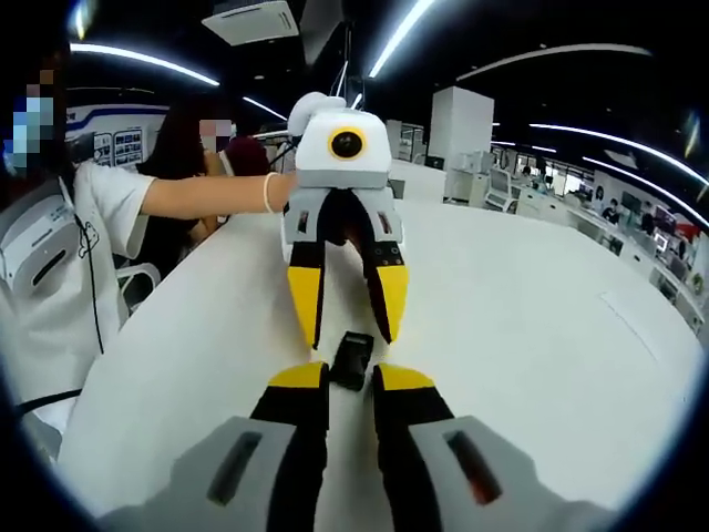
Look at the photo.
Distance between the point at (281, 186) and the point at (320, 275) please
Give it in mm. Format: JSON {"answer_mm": 171}
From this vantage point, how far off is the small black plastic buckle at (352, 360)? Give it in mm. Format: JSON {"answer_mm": 133}
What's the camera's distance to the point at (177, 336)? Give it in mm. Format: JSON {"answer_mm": 138}
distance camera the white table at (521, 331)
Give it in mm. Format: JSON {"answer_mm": 161}
